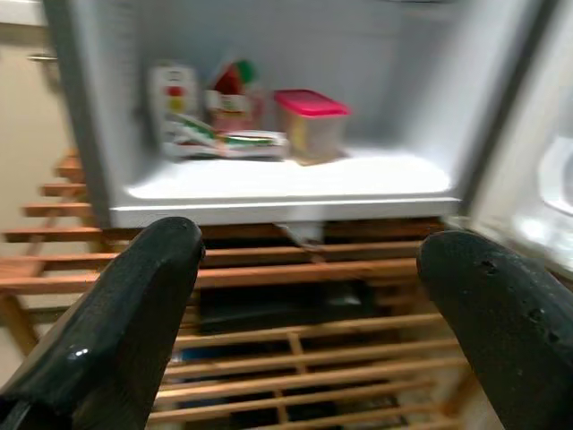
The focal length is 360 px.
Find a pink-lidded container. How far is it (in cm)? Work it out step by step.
Pixel: (312, 121)
Edges: (283, 128), (344, 125)
Apparent size = √((344 − 283)² + (128 − 125)²) = 61 px
Physical size ≈ 7.2 cm
Depth = focal length × physical size ÷ apparent size = 360 × 7.2 ÷ 61 = 42.5 cm
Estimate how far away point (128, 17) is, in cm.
35.0
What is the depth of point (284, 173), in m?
0.41
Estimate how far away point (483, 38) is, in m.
0.36
